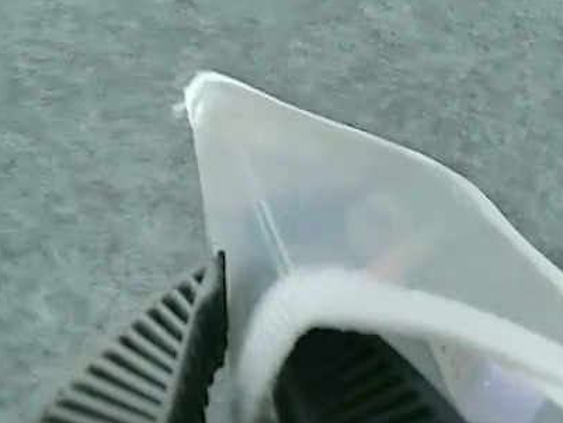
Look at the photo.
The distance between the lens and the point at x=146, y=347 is 0.104 m.
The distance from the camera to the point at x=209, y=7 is 0.320 m.
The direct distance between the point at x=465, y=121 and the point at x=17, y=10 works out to 0.223 m.
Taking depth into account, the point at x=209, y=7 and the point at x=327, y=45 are 0.062 m apart.
